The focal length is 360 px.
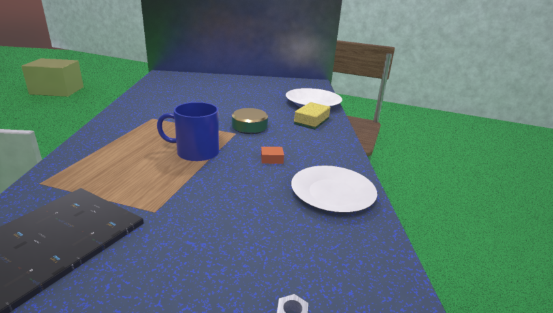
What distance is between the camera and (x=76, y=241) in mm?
460

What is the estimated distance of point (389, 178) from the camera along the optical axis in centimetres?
230.1

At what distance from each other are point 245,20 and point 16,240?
0.945 metres

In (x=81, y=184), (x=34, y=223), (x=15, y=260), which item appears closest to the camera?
(x=15, y=260)

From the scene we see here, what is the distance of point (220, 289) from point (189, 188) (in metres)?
0.225

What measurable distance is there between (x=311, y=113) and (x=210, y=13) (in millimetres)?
565

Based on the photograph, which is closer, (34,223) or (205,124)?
(34,223)

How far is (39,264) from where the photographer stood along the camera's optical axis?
422 mm

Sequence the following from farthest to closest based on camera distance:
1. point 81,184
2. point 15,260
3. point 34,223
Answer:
point 81,184 > point 34,223 > point 15,260

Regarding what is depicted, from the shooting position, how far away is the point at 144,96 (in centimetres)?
100.6

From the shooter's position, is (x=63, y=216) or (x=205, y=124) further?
(x=205, y=124)

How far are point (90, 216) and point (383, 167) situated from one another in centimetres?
216.0

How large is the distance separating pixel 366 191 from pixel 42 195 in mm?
524

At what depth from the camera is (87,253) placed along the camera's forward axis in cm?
44.2

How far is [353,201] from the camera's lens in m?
0.590

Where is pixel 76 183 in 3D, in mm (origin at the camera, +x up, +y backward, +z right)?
(-45, -595, -335)

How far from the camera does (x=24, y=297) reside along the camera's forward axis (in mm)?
384

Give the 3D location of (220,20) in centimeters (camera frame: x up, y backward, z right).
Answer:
(45.2, -118.0, -18.5)

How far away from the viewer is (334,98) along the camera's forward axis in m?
1.038

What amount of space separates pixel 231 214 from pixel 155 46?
88.6 cm

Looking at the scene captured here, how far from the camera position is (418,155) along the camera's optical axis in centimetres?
262.5

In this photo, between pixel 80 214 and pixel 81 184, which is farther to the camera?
pixel 81 184

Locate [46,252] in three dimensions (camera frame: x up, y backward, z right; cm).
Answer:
(-11.9, -44.0, -28.5)
